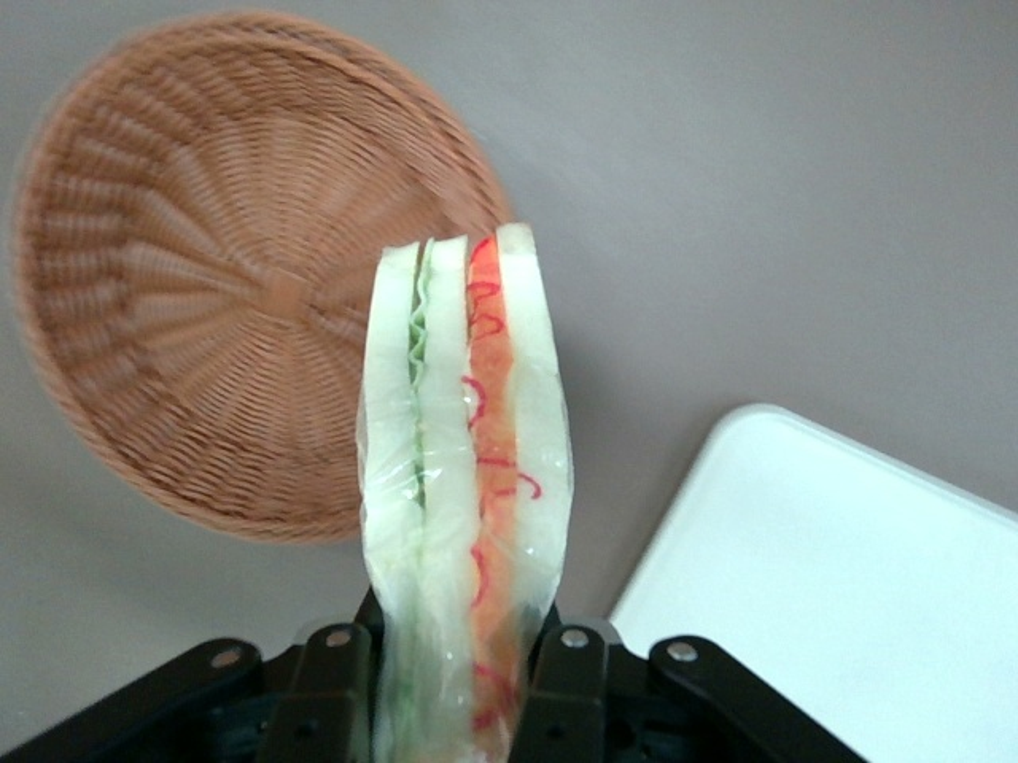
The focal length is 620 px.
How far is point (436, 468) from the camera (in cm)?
14.1
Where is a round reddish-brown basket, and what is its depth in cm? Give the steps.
Position in the image: (225, 175)
Opposite edges: (126, 479), (343, 34)
Size in pixels = √((343 - 126)² + (479 - 34)²) = 495 px
Physical size ≈ 28.4 cm
Distance from the camera = focal length · physical size / size in pixels = 620 · 28.4 / 495 = 35.6 cm
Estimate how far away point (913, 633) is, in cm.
43.1
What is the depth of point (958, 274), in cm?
37.5
